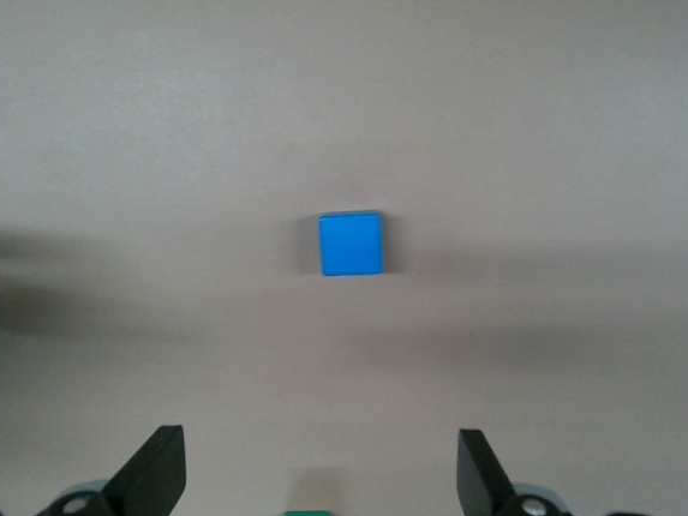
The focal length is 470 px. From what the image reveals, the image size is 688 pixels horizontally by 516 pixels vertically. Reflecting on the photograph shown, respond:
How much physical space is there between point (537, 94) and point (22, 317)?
524 millimetres

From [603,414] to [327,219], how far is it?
1.109 feet

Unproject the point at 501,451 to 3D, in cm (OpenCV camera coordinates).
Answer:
(16.0, 19.8, 46.2)

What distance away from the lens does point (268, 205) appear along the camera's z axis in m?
0.42

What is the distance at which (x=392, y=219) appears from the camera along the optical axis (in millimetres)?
422

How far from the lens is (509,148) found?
0.41m

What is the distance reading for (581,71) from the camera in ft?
1.28

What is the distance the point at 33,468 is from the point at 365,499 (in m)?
0.35

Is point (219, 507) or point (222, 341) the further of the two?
point (219, 507)

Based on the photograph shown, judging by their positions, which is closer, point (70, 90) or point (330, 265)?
point (330, 265)

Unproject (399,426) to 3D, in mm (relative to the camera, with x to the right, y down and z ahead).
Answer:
(56, 170, 462)

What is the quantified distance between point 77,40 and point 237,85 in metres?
0.14

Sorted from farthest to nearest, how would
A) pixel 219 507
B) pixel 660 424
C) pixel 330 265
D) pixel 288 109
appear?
pixel 219 507
pixel 660 424
pixel 288 109
pixel 330 265

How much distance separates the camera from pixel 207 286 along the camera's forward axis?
17.44 inches

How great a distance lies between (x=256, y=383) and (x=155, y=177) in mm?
217

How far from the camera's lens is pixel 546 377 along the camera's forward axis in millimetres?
444

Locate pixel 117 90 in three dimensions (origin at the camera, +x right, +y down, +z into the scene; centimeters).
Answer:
(-19.8, -14.6, 41.2)

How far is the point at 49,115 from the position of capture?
0.42m

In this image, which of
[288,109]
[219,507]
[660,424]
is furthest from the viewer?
[219,507]

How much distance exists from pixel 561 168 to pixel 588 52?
0.319 ft

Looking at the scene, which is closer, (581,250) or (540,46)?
(540,46)

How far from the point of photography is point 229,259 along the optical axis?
43.7cm

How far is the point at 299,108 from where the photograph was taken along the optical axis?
40.8 centimetres
